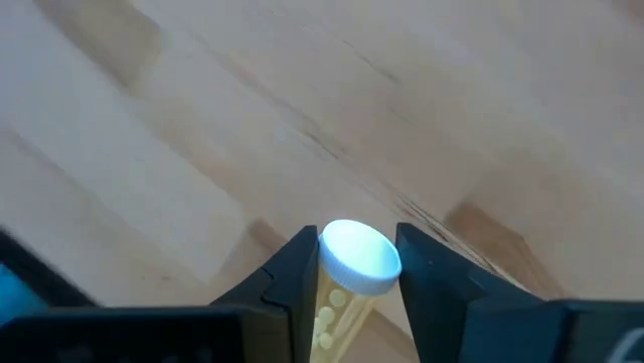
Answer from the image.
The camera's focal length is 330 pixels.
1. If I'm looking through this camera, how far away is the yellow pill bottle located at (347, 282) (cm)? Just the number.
8.8
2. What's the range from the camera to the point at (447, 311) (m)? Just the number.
0.068
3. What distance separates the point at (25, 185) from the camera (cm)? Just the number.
15.6
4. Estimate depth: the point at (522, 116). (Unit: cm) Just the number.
10.5
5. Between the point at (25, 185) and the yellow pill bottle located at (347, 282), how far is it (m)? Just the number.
0.168
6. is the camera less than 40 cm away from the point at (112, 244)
Yes
